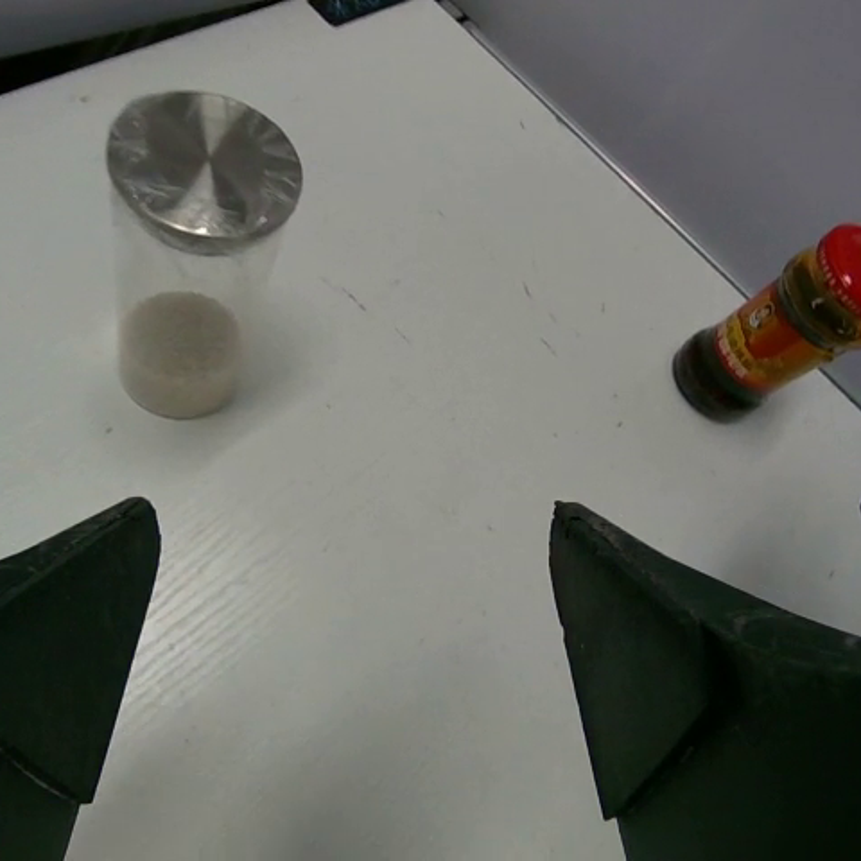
What is the current distance between the fingertips and the red-capped dark jar (m)? -> 0.366 m
